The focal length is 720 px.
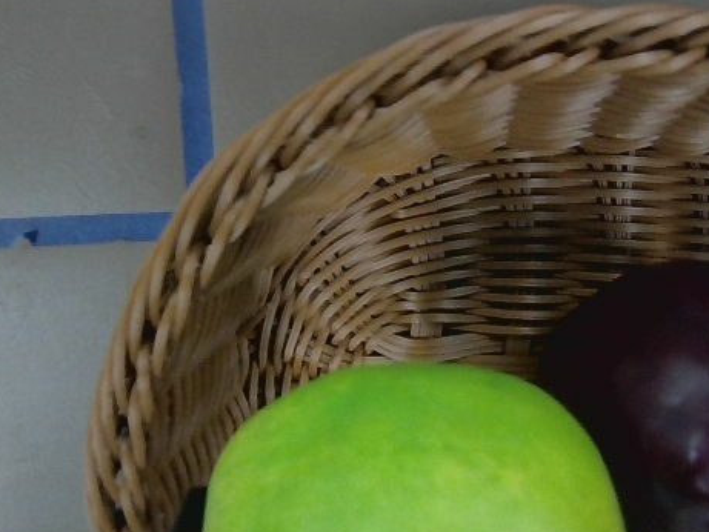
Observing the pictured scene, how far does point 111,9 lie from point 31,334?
111 mm

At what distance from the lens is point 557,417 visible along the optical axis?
14.0 cm

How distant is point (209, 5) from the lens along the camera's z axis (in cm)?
22.4

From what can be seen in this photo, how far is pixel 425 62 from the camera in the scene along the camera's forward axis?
166 millimetres

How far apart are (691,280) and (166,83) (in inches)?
6.64

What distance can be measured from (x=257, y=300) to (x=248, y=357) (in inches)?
0.84

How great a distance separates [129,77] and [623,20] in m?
0.147

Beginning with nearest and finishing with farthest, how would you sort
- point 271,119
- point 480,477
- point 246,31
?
point 480,477
point 271,119
point 246,31

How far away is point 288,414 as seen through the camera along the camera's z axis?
5.56 inches

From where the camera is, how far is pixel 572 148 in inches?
9.09

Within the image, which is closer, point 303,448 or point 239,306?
point 303,448

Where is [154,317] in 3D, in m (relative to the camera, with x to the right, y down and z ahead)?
(-0.048, 0.012, 0.171)

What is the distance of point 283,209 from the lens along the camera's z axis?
0.192m

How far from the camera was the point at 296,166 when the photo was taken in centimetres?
16.9

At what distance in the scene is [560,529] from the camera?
121mm

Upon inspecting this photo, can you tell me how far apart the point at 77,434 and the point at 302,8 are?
6.51 inches

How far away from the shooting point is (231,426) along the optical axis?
0.754 feet

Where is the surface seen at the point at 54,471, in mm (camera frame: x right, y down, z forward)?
(-107, 73, 254)

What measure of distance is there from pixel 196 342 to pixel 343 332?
59 millimetres

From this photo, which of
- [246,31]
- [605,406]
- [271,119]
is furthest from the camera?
[246,31]

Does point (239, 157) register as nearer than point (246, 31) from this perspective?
Yes

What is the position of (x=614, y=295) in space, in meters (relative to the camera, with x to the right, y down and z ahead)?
(0.077, 0.009, 0.215)

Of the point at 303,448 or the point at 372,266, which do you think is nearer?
the point at 303,448
